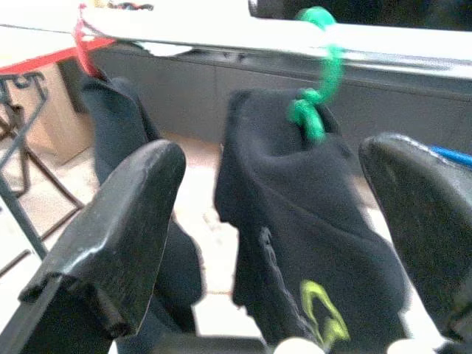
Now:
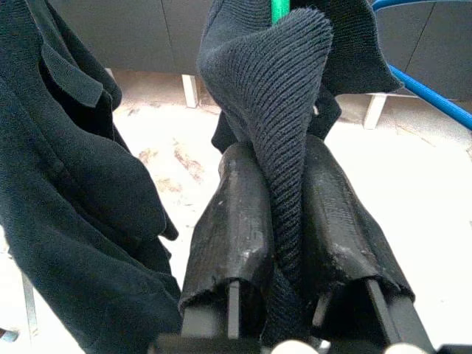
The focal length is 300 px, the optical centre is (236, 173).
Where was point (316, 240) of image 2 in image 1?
on the gripper
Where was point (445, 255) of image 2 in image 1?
out of view
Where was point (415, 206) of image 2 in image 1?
hidden
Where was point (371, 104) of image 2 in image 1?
hidden
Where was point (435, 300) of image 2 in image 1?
out of view
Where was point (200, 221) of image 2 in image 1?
on the gripper
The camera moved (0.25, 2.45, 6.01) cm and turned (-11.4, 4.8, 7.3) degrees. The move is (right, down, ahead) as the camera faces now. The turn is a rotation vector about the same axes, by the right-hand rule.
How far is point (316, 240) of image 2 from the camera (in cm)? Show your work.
Match in image 1: it moves with the camera, so can't triangulate
Depth ≈ 5.6 cm
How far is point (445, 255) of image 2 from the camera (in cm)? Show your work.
Match in image 1: out of view, so can't triangulate
Depth ≈ 82.4 cm
